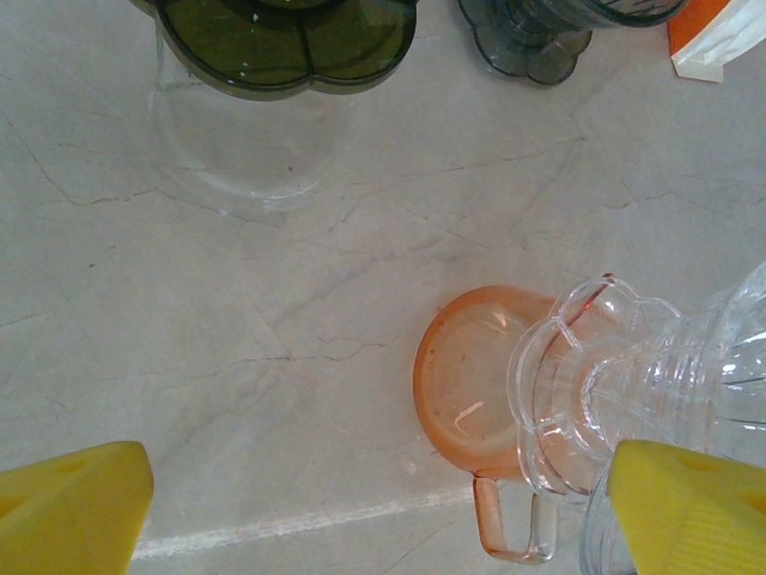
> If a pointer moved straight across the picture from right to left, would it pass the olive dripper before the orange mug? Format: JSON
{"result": "no"}
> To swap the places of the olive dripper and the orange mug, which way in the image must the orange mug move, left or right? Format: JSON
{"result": "left"}
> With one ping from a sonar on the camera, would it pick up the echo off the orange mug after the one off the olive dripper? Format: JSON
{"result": "yes"}
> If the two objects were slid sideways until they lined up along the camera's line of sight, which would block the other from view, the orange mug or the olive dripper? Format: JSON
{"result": "the olive dripper"}
